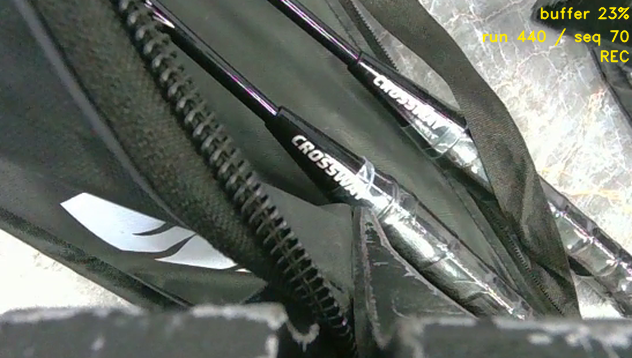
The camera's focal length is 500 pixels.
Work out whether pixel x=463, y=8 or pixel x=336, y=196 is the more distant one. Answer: Pixel x=463, y=8.
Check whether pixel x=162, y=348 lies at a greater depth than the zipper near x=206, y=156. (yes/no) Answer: No.
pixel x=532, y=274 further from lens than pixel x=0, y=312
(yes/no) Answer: Yes.
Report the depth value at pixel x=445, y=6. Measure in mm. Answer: Approx. 236 millimetres.
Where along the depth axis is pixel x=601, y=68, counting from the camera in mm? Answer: Approx. 270 millimetres.
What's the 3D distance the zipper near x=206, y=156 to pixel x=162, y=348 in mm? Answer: Approx. 51 millimetres.
